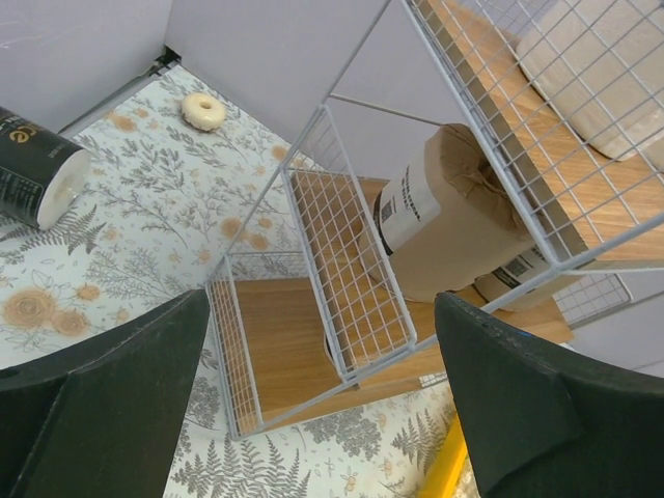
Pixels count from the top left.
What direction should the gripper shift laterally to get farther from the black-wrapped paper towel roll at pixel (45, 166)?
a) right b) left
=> a
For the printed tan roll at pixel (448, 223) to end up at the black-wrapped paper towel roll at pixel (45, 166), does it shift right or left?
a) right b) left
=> b
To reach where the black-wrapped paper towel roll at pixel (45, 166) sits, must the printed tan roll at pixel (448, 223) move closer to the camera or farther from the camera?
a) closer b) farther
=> b
